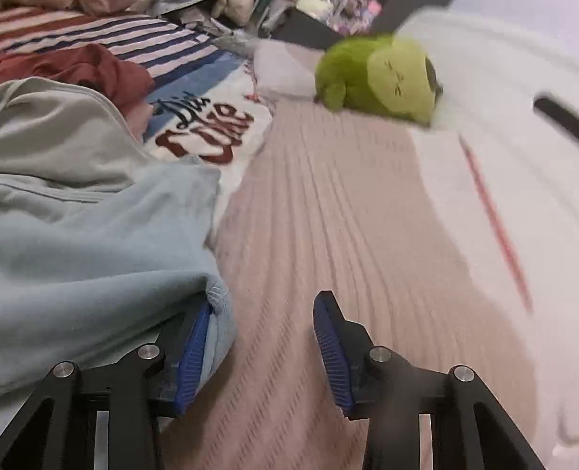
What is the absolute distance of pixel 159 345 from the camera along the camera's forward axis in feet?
0.268

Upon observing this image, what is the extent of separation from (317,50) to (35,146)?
1252 mm

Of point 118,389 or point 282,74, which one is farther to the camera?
point 282,74

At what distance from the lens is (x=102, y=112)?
0.192 meters

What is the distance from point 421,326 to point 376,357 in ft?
0.335

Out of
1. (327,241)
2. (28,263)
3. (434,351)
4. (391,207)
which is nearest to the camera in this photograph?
(28,263)

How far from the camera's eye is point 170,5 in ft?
3.760

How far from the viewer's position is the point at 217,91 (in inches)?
21.12

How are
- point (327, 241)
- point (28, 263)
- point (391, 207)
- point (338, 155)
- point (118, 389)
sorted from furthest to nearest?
point (338, 155), point (391, 207), point (327, 241), point (28, 263), point (118, 389)

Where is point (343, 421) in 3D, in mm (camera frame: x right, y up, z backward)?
(26, -84, -111)

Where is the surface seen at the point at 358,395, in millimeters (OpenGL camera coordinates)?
(20, -43, -69)

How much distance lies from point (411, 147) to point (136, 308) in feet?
1.616

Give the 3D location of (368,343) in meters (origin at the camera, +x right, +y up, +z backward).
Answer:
(0.026, -0.035, -0.089)

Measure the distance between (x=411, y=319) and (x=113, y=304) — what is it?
0.533ft

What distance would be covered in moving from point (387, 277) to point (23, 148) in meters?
0.300

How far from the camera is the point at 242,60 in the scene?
831 millimetres

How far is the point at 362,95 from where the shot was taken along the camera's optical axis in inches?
19.46

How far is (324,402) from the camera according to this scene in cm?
11.6

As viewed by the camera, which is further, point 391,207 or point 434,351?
point 391,207

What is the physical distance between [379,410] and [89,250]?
0.499ft

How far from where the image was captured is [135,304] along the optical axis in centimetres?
11.3

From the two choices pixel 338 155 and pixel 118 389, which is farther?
pixel 338 155

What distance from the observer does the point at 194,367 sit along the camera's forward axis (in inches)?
3.26
